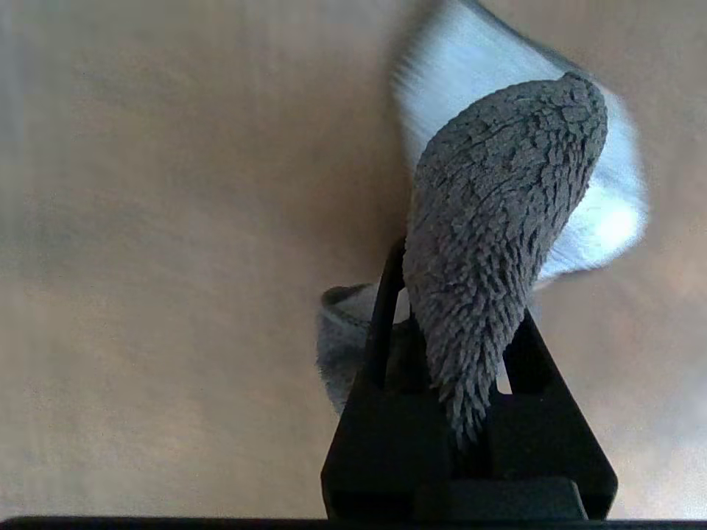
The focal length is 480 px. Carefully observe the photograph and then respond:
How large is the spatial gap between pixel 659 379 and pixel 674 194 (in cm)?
13.2

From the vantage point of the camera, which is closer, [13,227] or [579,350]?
[13,227]

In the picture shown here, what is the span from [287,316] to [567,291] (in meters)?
0.14

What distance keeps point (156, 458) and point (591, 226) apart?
0.731ft

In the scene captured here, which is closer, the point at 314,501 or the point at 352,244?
the point at 352,244

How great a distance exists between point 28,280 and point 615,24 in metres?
0.23

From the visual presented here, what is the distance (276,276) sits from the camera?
0.19m

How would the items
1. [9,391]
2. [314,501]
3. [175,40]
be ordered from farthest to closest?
[314,501] → [9,391] → [175,40]

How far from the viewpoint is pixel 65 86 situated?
0.14 m

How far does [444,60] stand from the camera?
17.1cm

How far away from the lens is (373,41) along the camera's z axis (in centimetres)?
16.2

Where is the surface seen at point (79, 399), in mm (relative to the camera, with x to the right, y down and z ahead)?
(-102, 50, 188)

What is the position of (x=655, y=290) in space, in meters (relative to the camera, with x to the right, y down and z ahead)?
(0.171, 0.014, 0.255)

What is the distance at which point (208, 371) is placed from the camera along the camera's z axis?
7.83 inches

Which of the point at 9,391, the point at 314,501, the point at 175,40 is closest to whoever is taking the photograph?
the point at 175,40

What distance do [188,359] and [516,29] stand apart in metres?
0.18

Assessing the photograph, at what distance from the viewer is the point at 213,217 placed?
0.17 meters

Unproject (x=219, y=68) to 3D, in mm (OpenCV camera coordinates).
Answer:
(-41, -61, 154)

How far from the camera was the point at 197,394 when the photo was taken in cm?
20.2

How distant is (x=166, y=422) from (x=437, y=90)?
17.0cm

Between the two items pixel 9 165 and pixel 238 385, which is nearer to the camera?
pixel 9 165

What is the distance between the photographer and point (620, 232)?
0.751 feet

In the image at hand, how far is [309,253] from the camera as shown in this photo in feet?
0.62
